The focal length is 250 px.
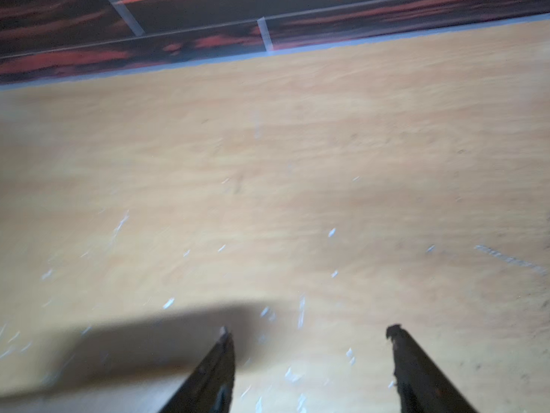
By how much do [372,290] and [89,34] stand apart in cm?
63.2

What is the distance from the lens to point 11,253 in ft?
1.372

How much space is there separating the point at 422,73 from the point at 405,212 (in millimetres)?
217

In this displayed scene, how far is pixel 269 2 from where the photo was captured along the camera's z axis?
0.412 metres

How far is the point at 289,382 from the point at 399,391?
0.221 metres

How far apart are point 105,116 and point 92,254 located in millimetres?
249

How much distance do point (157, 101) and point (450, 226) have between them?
19.67 inches

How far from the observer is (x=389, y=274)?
0.854 feet

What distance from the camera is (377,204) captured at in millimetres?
293

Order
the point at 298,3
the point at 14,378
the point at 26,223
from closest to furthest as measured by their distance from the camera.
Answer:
the point at 14,378 < the point at 298,3 < the point at 26,223

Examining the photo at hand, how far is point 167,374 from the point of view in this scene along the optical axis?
0.288 meters

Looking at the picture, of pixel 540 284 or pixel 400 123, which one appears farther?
pixel 400 123

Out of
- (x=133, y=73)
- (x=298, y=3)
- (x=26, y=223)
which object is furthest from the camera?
(x=133, y=73)

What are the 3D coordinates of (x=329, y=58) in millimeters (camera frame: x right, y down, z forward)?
(94, -234, 411)

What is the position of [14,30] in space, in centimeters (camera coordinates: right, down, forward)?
(-47.2, -30.1, 52.5)

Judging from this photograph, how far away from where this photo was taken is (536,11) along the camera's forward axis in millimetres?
344

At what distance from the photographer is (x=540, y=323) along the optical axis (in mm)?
206

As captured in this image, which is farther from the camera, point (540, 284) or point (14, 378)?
point (14, 378)

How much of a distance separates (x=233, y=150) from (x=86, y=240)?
0.235 m

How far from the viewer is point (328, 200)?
12.33 inches

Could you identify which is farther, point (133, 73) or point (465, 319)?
point (133, 73)

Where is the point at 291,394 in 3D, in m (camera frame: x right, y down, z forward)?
(0.017, 0.169, 0.247)

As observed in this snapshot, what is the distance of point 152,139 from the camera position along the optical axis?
0.441 meters
